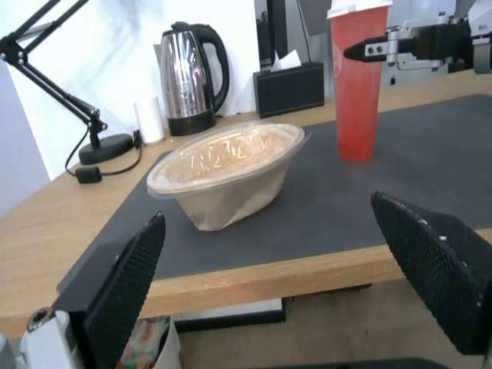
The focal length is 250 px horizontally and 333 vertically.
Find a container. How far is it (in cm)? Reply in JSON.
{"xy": [209, 164], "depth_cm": 36.9}
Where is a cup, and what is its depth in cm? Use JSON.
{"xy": [357, 19], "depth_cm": 33.1}
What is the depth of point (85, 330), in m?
0.07
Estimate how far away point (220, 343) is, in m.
1.20
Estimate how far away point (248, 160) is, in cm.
37.4
